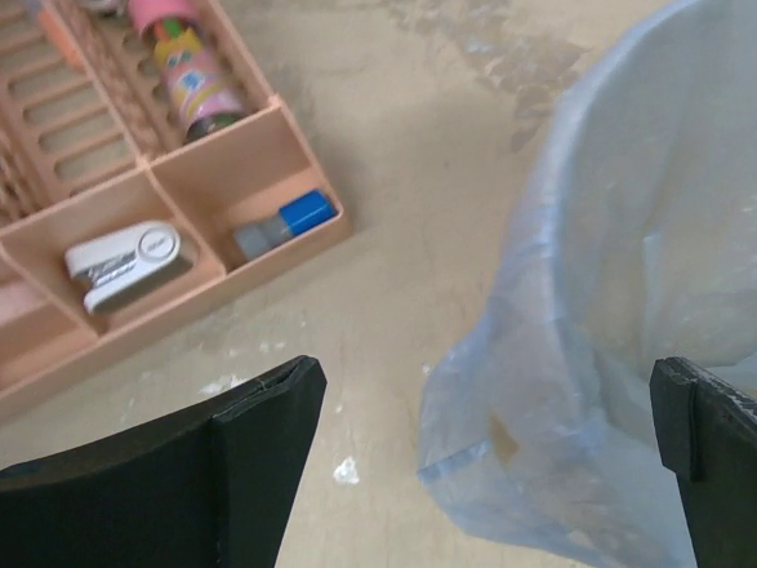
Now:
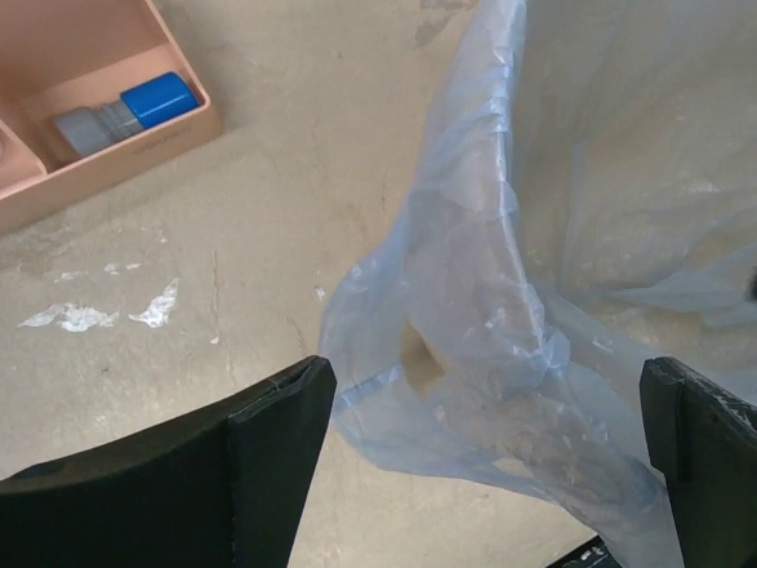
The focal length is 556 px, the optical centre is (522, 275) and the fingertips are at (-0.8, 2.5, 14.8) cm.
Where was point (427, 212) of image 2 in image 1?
[500, 312]
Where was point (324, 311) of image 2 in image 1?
[424, 388]
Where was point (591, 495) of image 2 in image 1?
[630, 560]
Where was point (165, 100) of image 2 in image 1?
[310, 211]
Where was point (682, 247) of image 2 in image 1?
out of view
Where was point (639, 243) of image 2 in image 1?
[717, 323]
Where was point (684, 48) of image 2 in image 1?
[740, 150]
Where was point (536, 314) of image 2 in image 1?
[575, 401]
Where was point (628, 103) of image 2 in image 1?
[694, 199]
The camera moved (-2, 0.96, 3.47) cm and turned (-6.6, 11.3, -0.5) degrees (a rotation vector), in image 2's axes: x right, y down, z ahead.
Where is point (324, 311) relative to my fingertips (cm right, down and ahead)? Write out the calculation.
In image 1: (424, 388)
Lens distortion: small, but the shift is too small to rely on once the turn is undone
Depth by eye ≈ 33.8 cm
Right of the camera = (x − centre x) × depth / focal length = (324 − 522) × 33.8 / 556 = -12.0 cm
Down from the camera = (y − centre y) × depth / focal length = (311 − 275) × 33.8 / 556 = 2.2 cm
From the fingertips = (right, down, depth) − fingertips = (-12.0, 2.2, 33.8) − (-0.8, 2.5, 14.8) = (-11.2, -0.3, 19.0) cm
Between the fingers? no
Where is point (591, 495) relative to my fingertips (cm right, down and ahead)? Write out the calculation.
In image 1: (630, 560)
Lens distortion: small
Without the rotation = (630, 560) rotated by (6.6, -11.3, 0.5) degrees = (514, 479)
Shift in x = 514 − 591 = -77 px
Pixels from centre = 514 − 522 = -8 px
Depth = (focal length × move right − pixels from centre × move ahead) / shift = (556 × (-2) − (-8) × 3.47) / (-77) = (-1112 − (-27.76)) / (-77) = -1084.24 / (-77) = 14.1 cm
Right of the camera = (x − centre x) × depth / focal length = (591 − 522) × 14.1 / 556 = 1.7 cm
Down from the camera = (y − centre y) × depth / focal length = (495 − 275) × 14.1 / 556 = 5.6 cm
From the fingertips = (right, down, depth) − fingertips = (1.7, 5.6, 14.1) − (-0.8, 2.5, 14.8) = (2.5, 3.1, -0.7) cm
Between the fingers? maybe
